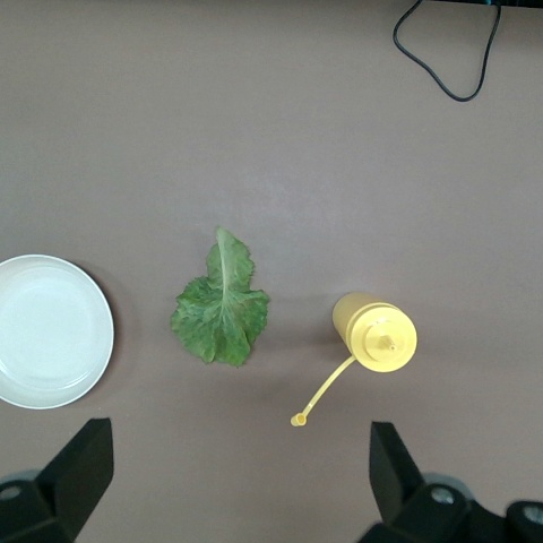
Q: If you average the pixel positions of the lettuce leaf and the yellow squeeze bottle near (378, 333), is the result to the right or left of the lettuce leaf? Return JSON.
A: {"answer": "right"}
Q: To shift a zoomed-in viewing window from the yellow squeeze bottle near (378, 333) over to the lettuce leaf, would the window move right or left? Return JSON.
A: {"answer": "left"}
